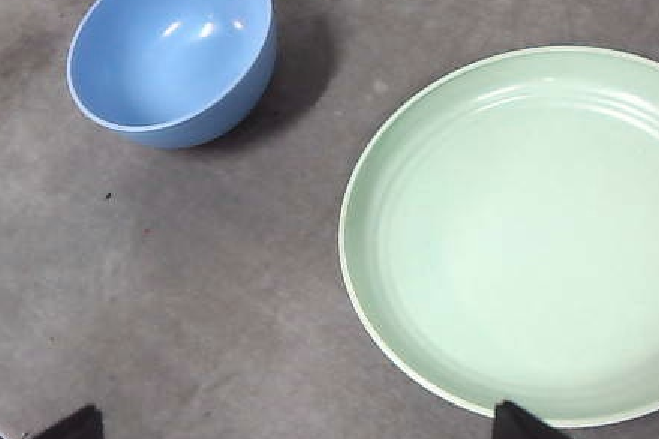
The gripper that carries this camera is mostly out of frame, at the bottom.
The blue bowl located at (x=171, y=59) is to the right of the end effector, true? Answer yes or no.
No
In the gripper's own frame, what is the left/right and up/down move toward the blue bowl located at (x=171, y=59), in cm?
8.8 cm to the left, then 3.4 cm up
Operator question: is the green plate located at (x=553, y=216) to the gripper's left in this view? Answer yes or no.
No
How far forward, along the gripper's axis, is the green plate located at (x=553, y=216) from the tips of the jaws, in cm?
22.8 cm
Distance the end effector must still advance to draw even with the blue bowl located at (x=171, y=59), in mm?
383 mm
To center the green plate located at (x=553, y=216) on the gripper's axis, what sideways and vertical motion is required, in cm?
13.0 cm to the right, then 3.1 cm down
